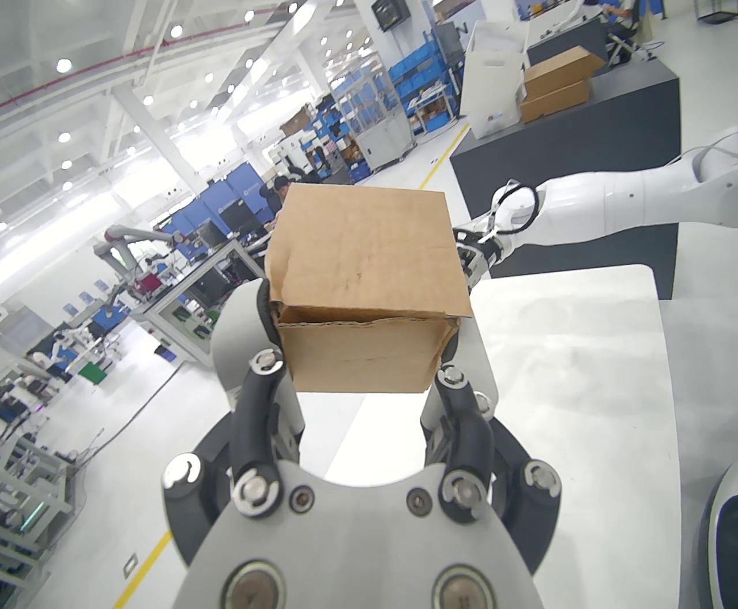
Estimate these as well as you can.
Query: does the camera sit more than 0.2 ft from the carton at pixel x=369, y=288
Answer yes or no.
Result: Yes.
Query: how much further back is pixel x=285, y=15 compared to pixel x=622, y=357
Report lengths in feet.
Result: 19.7
Query: How far from the camera would you say pixel x=275, y=413 is in feet?
Result: 0.3
Query: What depth does the camera see pixel x=282, y=45 at in feet?
Result: 22.2
Query: need distance pixel x=285, y=15 to pixel x=622, y=357
Report lengths in feet.
Result: 32.5
Query: Given 5.6 ft, is pixel x=138, y=314 nearer the camera than that? Answer yes or no.
Result: No.
Query: How far is pixel x=76, y=179 from where the picture was taken in feet?
Result: 19.3
Query: How far is pixel x=556, y=311 from where the picture was taken in feet?
Result: 2.1
